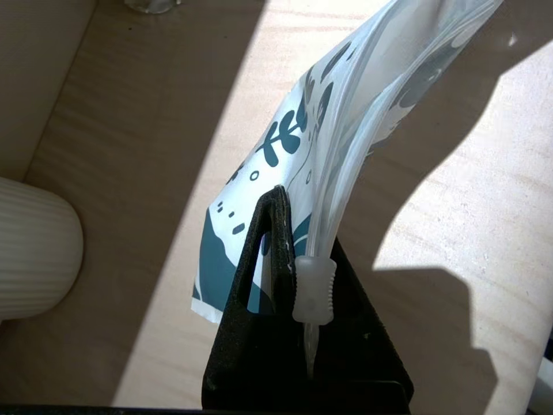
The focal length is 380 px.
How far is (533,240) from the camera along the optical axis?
0.187 meters

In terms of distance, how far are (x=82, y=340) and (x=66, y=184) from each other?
4.46 inches

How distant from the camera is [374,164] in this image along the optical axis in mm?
212

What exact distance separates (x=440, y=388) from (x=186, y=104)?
224mm

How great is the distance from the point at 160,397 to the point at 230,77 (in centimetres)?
20.8

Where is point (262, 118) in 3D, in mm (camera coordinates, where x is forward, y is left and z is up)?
(236, 10, 56)

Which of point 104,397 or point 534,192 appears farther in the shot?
point 104,397

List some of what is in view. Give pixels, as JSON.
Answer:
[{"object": "bag", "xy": [322, 115]}]

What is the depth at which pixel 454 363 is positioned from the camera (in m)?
0.185

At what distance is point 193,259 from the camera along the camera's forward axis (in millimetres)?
231

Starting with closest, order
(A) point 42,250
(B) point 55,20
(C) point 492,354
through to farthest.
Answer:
(C) point 492,354, (A) point 42,250, (B) point 55,20

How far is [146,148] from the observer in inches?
10.08

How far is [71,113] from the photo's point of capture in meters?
0.280

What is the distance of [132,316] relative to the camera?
0.235m

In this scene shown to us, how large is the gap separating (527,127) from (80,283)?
0.283 m

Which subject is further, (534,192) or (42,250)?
(42,250)

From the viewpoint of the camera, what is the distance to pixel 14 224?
8.00 inches

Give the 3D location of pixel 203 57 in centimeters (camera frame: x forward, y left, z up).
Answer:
(25.8, 5.2, 10.4)
